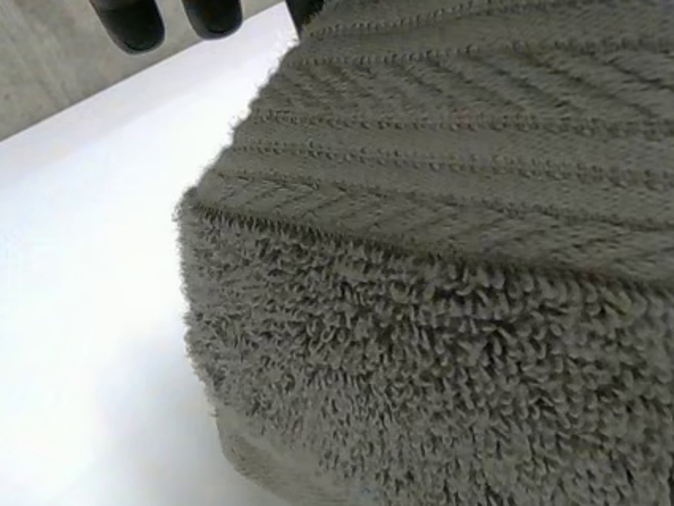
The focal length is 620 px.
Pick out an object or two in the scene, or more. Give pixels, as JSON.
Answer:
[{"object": "towel", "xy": [527, 303]}]

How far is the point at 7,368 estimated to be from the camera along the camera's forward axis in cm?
36.9

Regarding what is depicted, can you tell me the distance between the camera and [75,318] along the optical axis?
1.270 ft

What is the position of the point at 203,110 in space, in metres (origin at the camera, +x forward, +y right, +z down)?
(0.594, -0.124, -0.135)

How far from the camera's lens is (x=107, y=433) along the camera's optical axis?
1.012 feet

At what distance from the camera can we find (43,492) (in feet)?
0.958

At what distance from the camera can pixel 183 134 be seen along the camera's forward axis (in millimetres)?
562

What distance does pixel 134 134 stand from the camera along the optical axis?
59.6 centimetres

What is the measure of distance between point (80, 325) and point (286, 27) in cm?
48.4

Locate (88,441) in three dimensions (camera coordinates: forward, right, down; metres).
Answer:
(0.308, -0.115, 0.087)

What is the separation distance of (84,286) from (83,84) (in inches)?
15.81

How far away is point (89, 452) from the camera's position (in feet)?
0.993

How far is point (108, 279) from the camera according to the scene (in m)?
0.409

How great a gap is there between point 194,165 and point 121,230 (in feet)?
0.276
